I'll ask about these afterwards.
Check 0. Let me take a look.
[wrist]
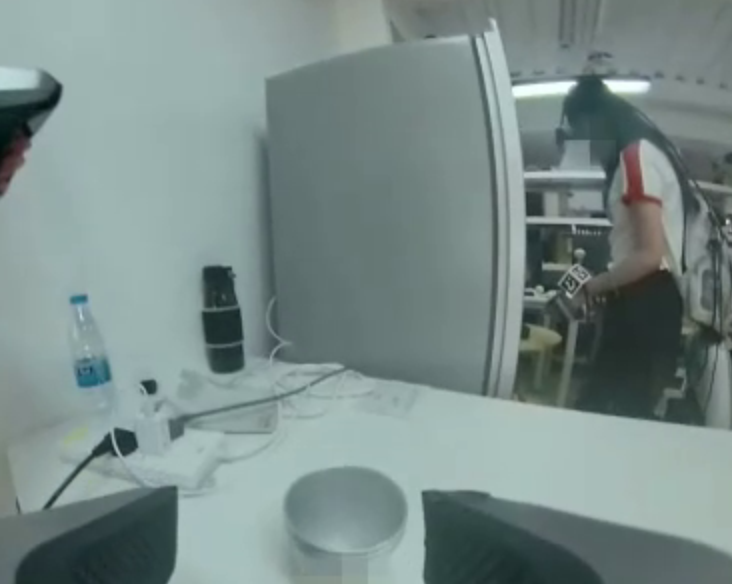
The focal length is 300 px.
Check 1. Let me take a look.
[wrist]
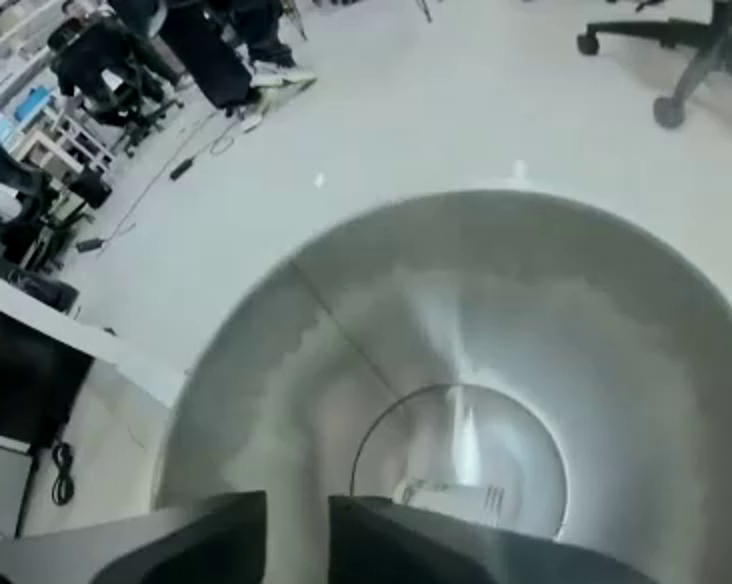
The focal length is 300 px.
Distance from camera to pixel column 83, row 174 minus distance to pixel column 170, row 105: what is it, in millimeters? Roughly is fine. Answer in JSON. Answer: {"result_mm": -692}
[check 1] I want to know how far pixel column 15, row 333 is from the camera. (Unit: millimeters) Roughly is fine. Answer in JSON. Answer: {"result_mm": 447}
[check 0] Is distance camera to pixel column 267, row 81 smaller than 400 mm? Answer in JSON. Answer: {"result": false}
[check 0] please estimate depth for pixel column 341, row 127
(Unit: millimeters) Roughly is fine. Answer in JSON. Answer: {"result_mm": 660}
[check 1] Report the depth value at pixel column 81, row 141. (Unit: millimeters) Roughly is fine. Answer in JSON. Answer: {"result_mm": 2085}
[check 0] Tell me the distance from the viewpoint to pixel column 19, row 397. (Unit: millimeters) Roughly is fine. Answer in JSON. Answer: {"result_mm": 270}
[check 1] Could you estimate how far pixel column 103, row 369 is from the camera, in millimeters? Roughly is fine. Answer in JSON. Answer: {"result_mm": 628}
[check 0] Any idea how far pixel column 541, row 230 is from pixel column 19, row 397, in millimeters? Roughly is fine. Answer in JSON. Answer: {"result_mm": 3532}
